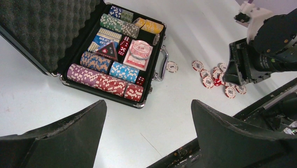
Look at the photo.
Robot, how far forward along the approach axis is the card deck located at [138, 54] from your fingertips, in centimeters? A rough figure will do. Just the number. 25
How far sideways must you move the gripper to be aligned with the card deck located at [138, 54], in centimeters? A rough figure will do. left: 3
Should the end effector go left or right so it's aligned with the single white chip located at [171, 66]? right
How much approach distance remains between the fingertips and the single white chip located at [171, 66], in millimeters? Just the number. 256
